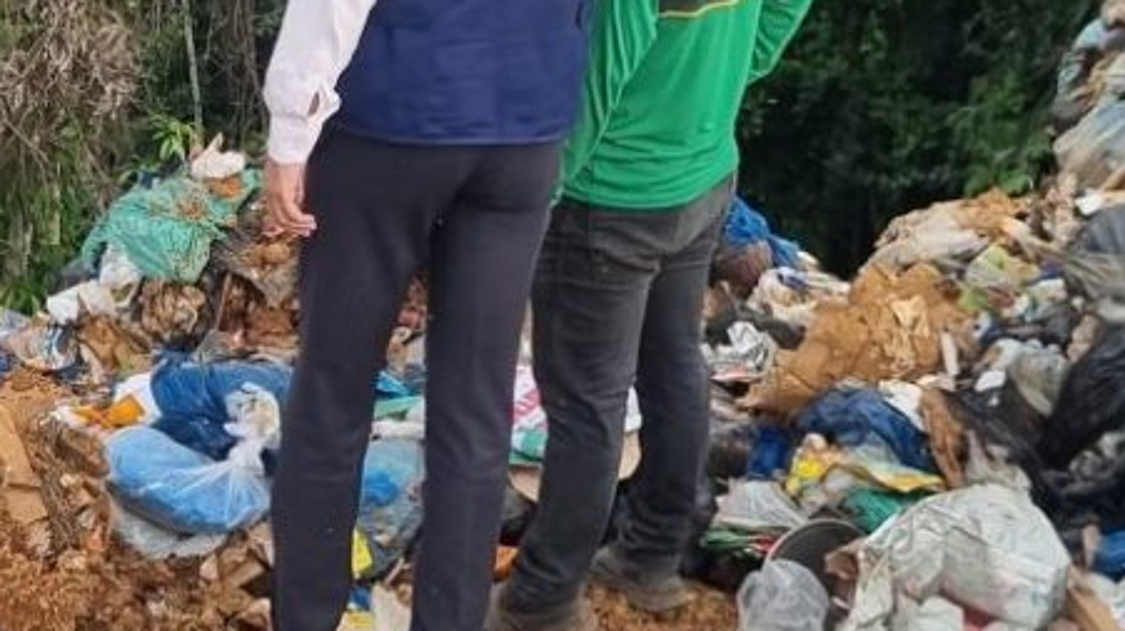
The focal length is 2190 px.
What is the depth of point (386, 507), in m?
4.67
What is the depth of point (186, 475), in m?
4.67
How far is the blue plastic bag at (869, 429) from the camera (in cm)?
521.1
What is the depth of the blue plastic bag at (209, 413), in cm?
525.4
